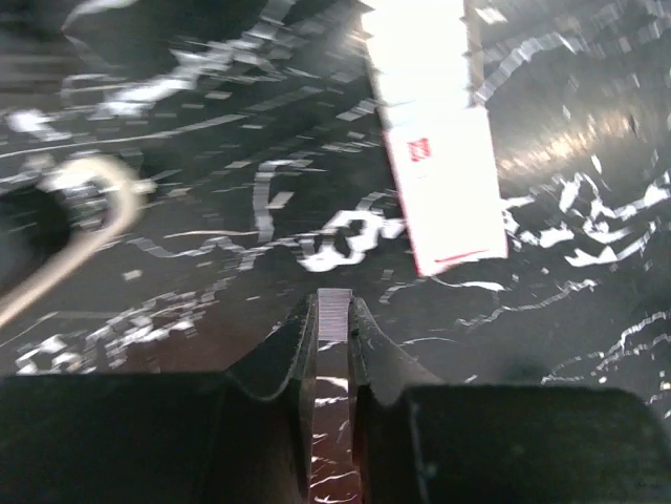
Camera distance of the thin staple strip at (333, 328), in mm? About 151 millimeters
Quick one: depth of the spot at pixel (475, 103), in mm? About 163 millimeters
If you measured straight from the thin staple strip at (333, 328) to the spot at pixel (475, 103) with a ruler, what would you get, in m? About 0.105 meters
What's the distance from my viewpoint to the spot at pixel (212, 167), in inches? About 7.3 inches
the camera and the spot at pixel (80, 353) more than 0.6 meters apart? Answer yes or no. No
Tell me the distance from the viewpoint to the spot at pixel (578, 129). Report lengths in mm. About 171 millimeters
